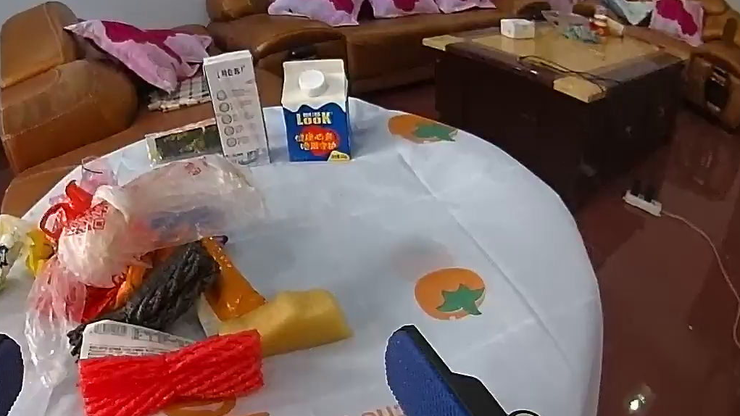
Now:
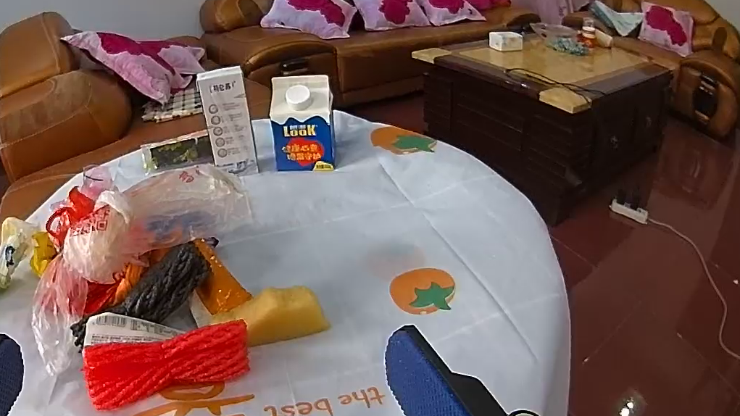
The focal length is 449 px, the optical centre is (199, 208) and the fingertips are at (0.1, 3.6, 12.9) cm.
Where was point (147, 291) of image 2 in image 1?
[150, 296]
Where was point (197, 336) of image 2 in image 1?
[205, 349]
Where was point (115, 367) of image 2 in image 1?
[114, 383]
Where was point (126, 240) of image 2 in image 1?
[126, 239]
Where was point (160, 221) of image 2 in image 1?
[164, 218]
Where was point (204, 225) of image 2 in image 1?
[213, 222]
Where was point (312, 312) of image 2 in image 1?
[333, 319]
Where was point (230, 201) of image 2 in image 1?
[241, 196]
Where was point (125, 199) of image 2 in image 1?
[125, 194]
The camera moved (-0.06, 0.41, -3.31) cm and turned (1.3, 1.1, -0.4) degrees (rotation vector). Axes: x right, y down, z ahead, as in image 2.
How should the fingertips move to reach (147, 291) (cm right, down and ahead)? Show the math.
Match in image 1: (150, 296)
Lens distortion: small
Corrected for the turn = (150, 296) rotated by (-1.3, -1.1, 0.4) degrees = (140, 306)
Disparity in y = 306 - 291 = 15 px
Pixels from centre = 306 - 208 = 98 px
Depth = (focal length * move down - pixels from centre * move ahead) / disparity = (449 * 0.41 - 98 * (-3.31)) / 15 = (184.09 - (-324.38)) / 15 = 508.47 / 15 = 33.9 cm
Right of the camera: about -4.0 cm
Down from the camera: about 6.4 cm
Offset = (right, down, depth) - fingertips = (-4.0, 6.4, 33.9) - (0.1, 3.6, 12.9) = (-4.1, 2.8, 21.0) cm
Between the fingers? no
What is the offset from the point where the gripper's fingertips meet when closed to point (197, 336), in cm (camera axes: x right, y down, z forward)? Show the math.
Match in image 1: (205, 349)
Lens distortion: small
Corrected for the turn = (205, 349) rotated by (-1.3, -1.1, 0.4) degrees = (195, 360)
Disparity in y = 360 - 336 = 24 px
Pixels from centre = 360 - 208 = 152 px
Depth = (focal length * move down - pixels from centre * move ahead) / disparity = (449 * 0.41 - 152 * (-3.31)) / 24 = (184.09 - (-503.12)) / 24 = 687.21 / 24 = 28.6 cm
Right of the camera: about -0.1 cm
Down from the camera: about 8.4 cm
Offset = (right, down, depth) - fingertips = (-0.1, 8.4, 28.6) - (0.1, 3.6, 12.9) = (-0.2, 4.8, 15.7) cm
Between the fingers? no
